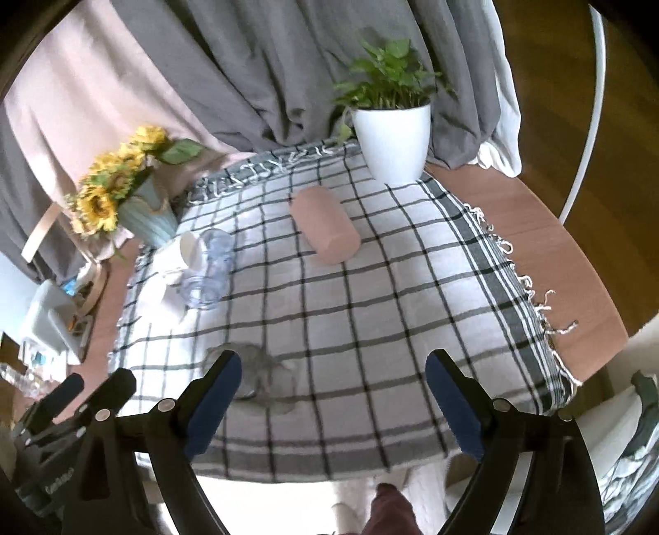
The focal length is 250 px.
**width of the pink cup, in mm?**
The pink cup is roughly 64 mm across.

